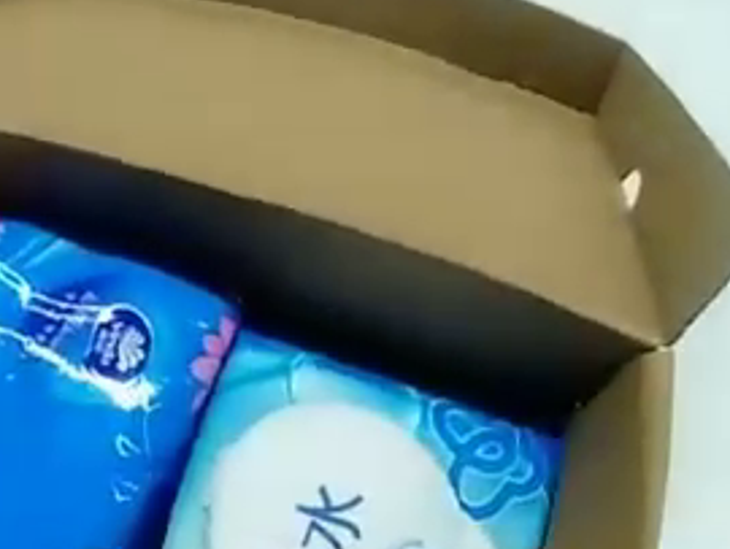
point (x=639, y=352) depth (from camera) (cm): 12.4
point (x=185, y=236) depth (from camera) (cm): 13.9
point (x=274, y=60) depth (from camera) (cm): 19.7
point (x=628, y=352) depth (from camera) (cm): 12.6
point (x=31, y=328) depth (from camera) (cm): 13.0
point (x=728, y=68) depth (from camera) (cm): 42.7
